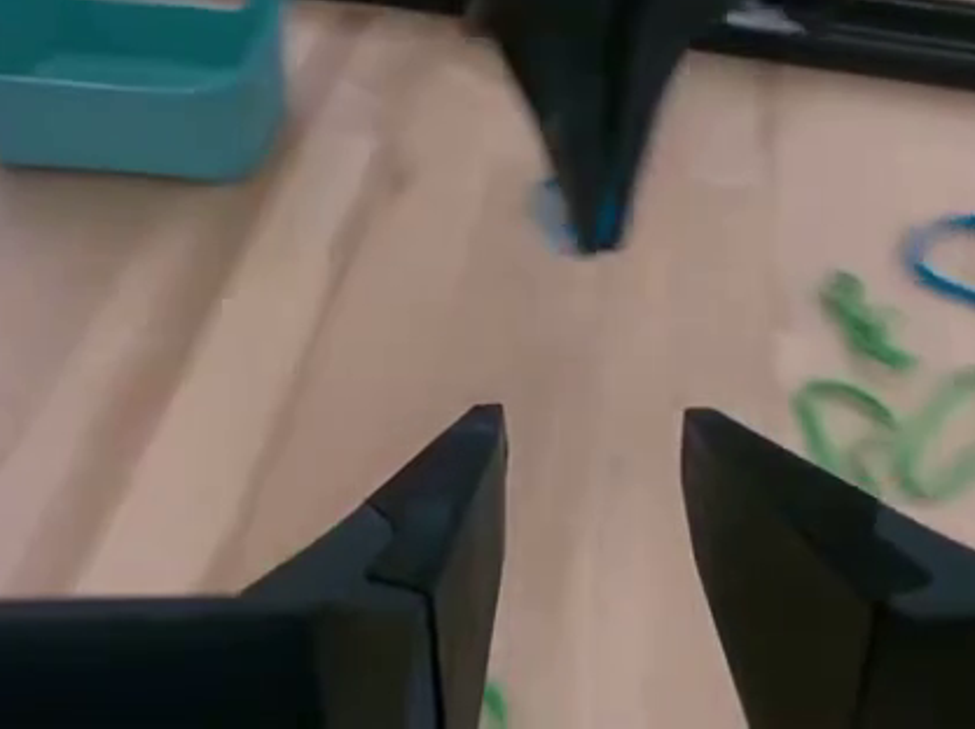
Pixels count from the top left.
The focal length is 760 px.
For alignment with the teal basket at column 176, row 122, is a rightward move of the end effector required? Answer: no
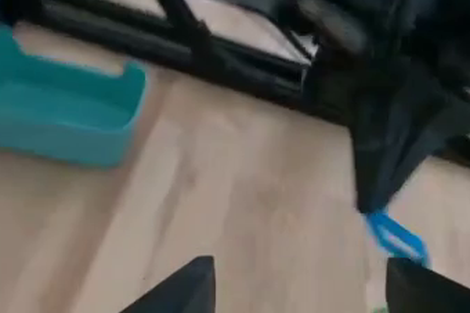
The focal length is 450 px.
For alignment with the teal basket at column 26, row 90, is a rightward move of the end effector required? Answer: no
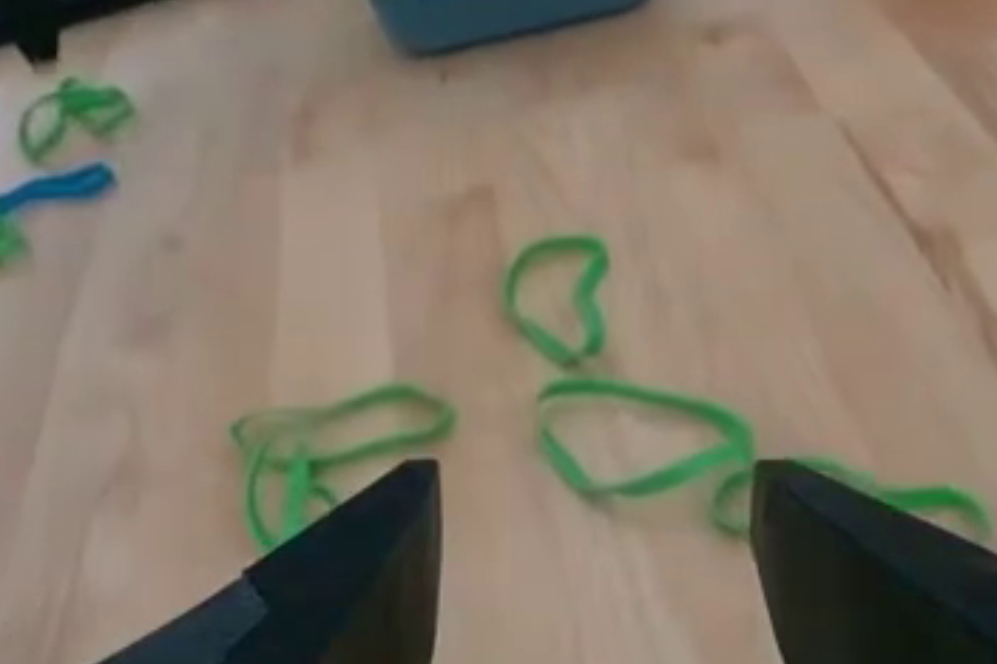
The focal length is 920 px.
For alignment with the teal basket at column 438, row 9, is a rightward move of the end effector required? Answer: no
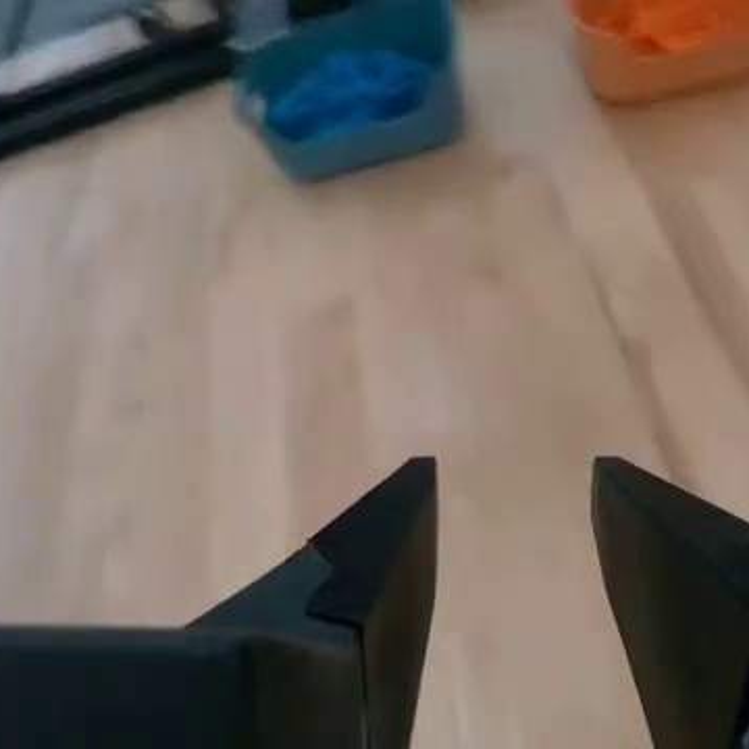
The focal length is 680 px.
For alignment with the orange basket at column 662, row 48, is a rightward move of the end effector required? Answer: yes
